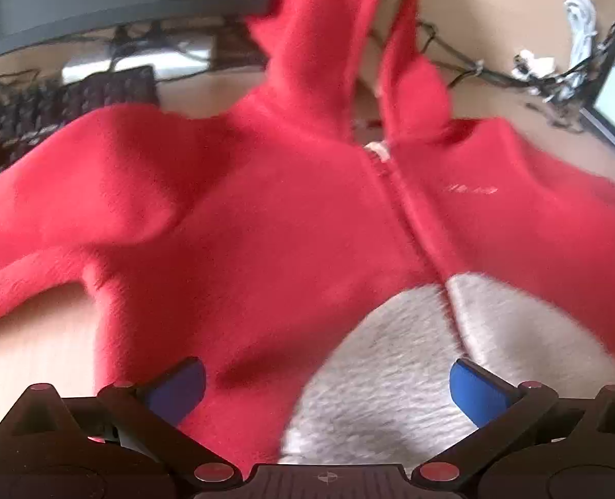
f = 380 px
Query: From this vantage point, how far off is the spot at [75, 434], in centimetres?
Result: 6.4cm
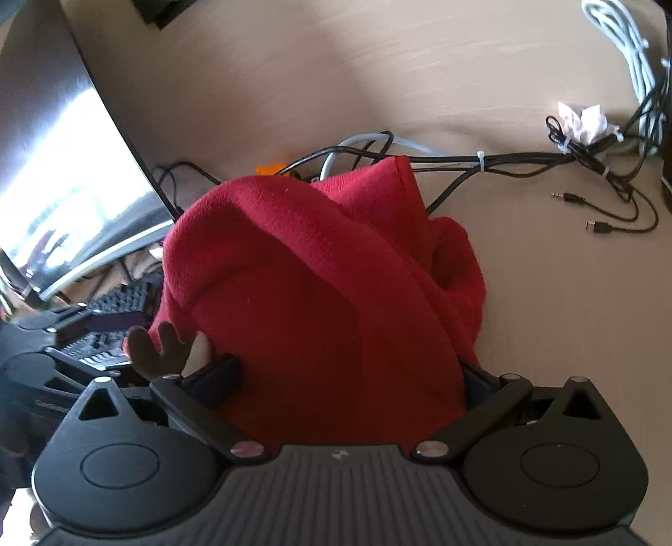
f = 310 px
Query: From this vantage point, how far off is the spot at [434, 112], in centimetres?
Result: 26.9cm
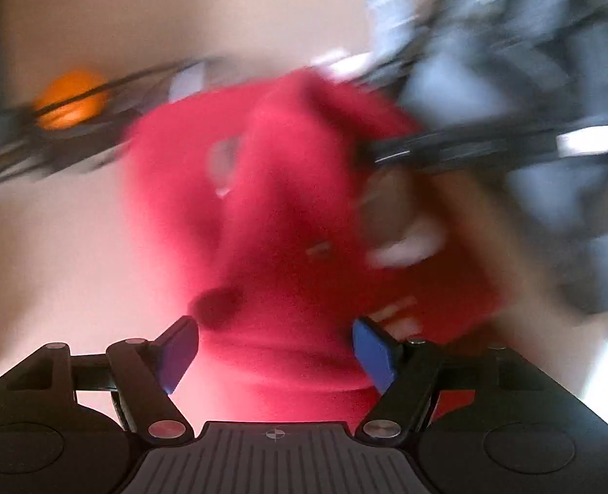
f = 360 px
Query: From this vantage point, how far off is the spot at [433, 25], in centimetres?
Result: 42.8cm
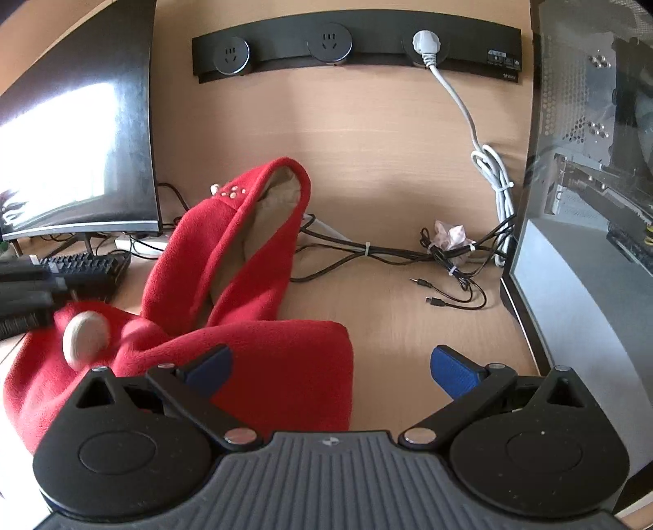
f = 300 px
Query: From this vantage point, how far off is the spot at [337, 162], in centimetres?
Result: 36.2cm
